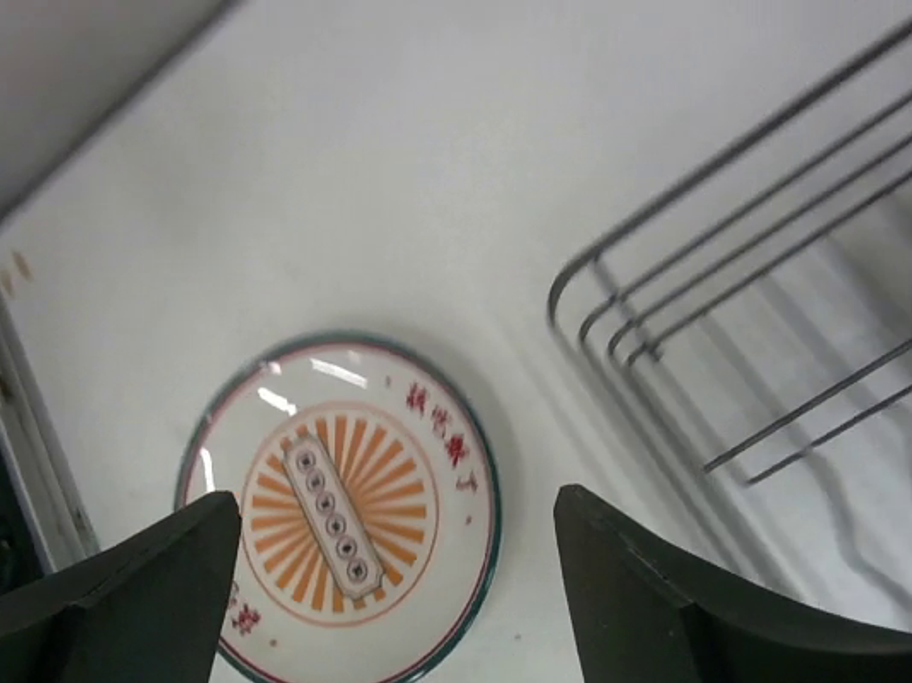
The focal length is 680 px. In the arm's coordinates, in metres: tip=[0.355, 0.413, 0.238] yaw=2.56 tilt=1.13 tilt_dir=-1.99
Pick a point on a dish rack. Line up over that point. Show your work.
Dish rack: at (745, 320)
Going straight down, the gripper lands at: (545, 539)
Gap right in the image ≈ 0.103 m
Gap up in the image ≈ 0.102 m
Image right, in the arm's axes = (cos(yaw), sin(yaw)) = (cos(2.56), sin(2.56)) = (-0.836, 0.549)
Image up, in the arm's axes = (-sin(yaw), cos(yaw)) = (-0.549, -0.836)
Move = gap right × image right + gap up × image up = 0.103 × (-0.836, 0.549) + 0.102 × (-0.549, -0.836) = (-0.142, -0.029) m
Goal = tip + move = (0.355, 0.413) + (-0.142, -0.029) = (0.213, 0.384) m
Distance to move = √((-0.142)² + (-0.029)²) = 0.145 m
Lined up already (within 0.02 m)? 0.145 ≥ 0.02, so no
